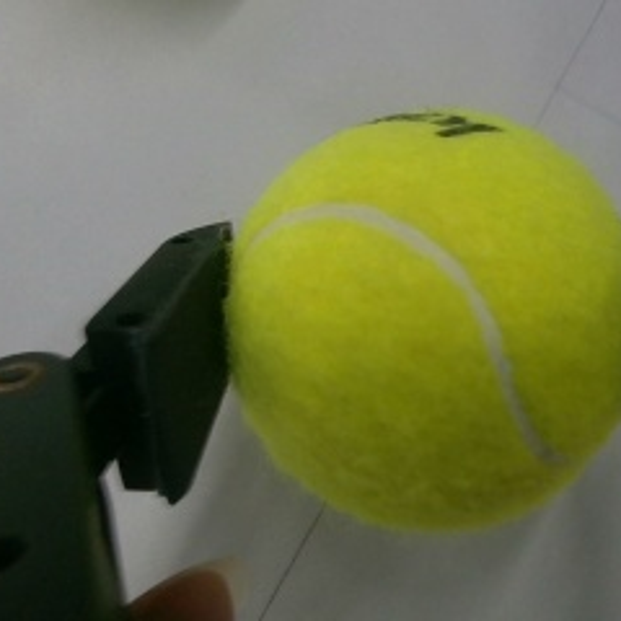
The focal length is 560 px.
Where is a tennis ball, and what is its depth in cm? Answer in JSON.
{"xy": [435, 311], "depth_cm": 7.5}
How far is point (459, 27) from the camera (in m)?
0.145
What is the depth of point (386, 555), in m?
0.116
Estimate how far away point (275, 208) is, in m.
0.089
